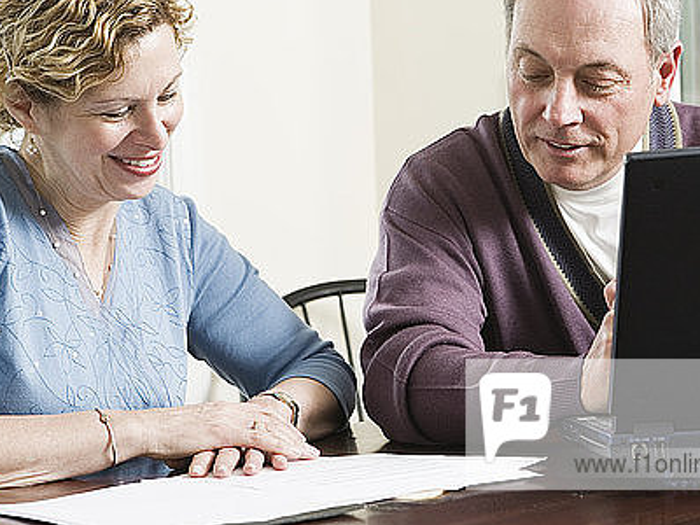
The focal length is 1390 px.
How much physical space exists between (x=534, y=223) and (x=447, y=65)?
1.58m

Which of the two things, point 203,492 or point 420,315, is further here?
point 420,315

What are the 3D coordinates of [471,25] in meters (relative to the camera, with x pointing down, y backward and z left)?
(-0.56, -3.24, -0.29)

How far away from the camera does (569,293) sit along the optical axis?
5.69ft

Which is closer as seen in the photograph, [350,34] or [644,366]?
[644,366]

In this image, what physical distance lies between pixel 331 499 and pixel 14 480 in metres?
0.39

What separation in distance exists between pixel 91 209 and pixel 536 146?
1.82ft

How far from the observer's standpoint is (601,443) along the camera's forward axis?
1.35 m

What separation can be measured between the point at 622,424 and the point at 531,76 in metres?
0.58

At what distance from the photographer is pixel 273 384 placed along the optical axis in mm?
1836

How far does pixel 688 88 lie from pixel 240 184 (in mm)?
999

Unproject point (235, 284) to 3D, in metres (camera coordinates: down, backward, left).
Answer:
(0.03, -1.88, 0.16)

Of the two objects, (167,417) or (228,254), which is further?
(228,254)

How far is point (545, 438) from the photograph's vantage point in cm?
147

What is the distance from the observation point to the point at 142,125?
5.40ft

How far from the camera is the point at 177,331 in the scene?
181cm

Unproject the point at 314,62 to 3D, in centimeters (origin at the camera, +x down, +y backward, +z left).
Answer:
(-47, -327, 8)

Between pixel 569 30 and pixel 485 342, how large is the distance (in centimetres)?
42

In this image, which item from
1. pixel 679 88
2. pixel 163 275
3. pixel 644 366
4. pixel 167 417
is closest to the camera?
pixel 644 366

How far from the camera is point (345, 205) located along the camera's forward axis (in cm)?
335

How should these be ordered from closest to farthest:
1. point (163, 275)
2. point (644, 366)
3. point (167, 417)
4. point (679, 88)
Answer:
point (644, 366) → point (167, 417) → point (163, 275) → point (679, 88)

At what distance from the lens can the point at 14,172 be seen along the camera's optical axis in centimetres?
171

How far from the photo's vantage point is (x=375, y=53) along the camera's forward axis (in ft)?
11.2
